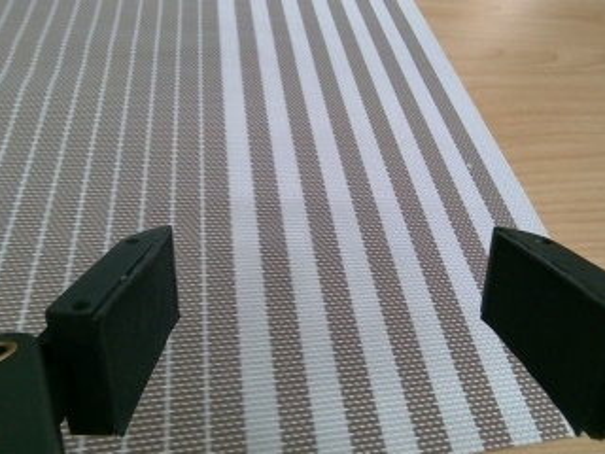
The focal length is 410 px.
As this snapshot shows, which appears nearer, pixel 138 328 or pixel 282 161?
pixel 138 328

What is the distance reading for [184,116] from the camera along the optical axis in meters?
0.21

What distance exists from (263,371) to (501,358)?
3.62 inches

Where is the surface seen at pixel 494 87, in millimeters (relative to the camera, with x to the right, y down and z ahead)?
(123, -89, 264)

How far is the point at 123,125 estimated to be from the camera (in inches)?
7.84

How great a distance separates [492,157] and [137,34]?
21.7cm

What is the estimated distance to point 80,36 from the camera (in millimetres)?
234

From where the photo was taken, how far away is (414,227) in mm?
189

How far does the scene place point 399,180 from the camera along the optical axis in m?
0.20

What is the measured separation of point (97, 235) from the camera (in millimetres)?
164

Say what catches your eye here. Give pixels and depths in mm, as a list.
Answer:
- wooden table [592, 104]: 268 mm
- striped woven mat [207, 190]: 184 mm

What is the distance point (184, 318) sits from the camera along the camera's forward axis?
0.490 ft

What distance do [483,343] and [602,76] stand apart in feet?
0.80

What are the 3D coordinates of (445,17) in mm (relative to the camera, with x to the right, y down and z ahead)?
(107, -157, 309)

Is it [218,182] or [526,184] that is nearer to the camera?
[218,182]

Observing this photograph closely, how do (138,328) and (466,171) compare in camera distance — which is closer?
(138,328)

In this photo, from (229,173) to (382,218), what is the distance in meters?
0.07

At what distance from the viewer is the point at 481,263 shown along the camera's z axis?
7.20 inches
